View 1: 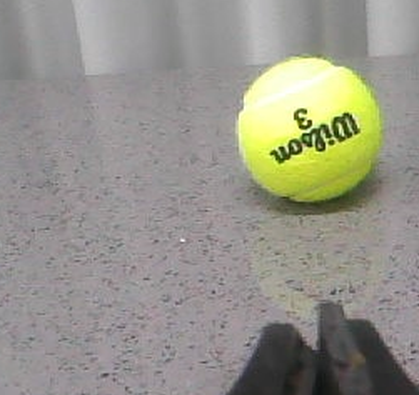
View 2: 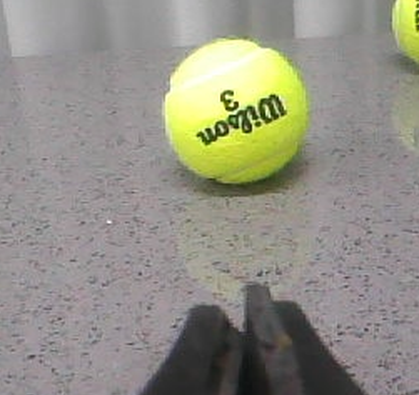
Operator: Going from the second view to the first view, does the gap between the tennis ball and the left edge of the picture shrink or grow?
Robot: grow
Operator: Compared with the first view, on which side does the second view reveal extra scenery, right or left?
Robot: right
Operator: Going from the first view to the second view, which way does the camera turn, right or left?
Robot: right
